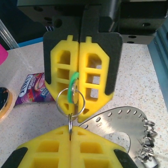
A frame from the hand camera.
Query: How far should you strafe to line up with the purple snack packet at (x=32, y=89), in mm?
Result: Roughly 120mm left.
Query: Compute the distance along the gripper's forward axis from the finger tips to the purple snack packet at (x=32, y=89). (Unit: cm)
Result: 29.9cm ahead.
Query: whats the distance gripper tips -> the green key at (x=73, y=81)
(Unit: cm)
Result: Looks like 3.6cm.
